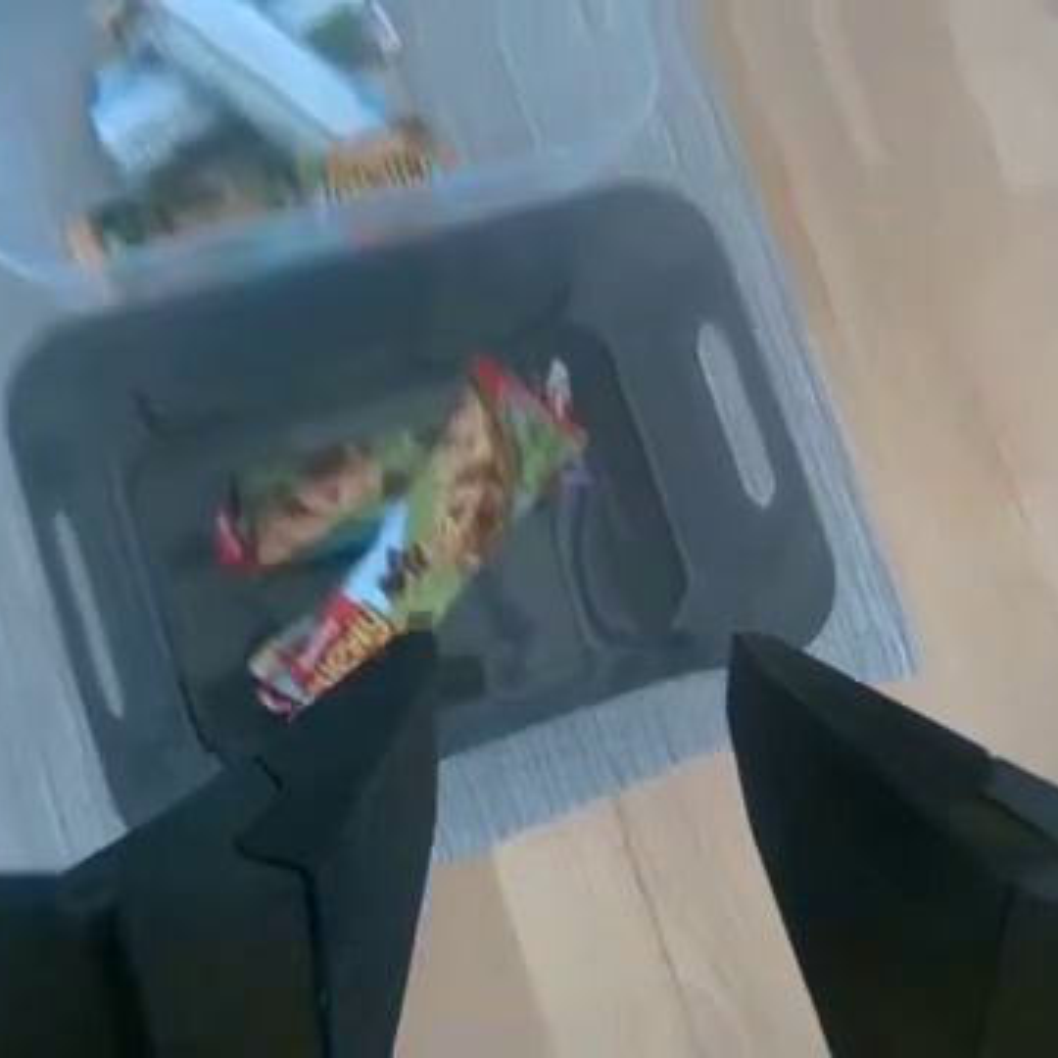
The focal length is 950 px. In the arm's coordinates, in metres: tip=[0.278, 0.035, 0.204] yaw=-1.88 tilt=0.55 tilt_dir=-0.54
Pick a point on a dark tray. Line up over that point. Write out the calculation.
Dark tray: at (718, 442)
Spot straight below the gripper: (421, 688)
Gap right in the image ≈ 0.087 m
Gap up in the image ≈ 0.074 m
Image right, in the arm's axes = (cos(yaw), sin(yaw)) = (cos(-1.88), sin(-1.88)) = (-0.304, -0.953)
Image up, in the arm's axes = (-sin(yaw), cos(yaw)) = (0.953, -0.304)
Move = gap right × image right + gap up × image up = 0.087 × (-0.304, -0.953) + 0.074 × (0.953, -0.304) = (0.044, -0.105) m
Goal = tip + move = (0.278, 0.035) + (0.044, -0.105) = (0.322, -0.070) m
Length of the move = √(0.044² + (-0.105)²) = 0.114 m
Lined up to begin with (within 0.02 m)? 0.114 ≥ 0.02, so no
